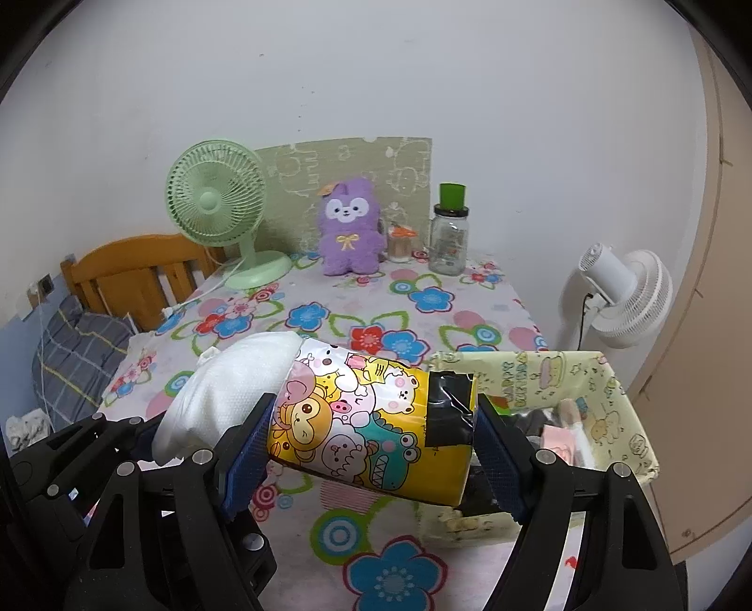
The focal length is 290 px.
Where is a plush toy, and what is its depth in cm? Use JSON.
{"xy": [351, 242], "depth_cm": 57.6}
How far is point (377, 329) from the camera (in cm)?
45.0
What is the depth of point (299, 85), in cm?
48.2
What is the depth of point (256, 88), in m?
0.48
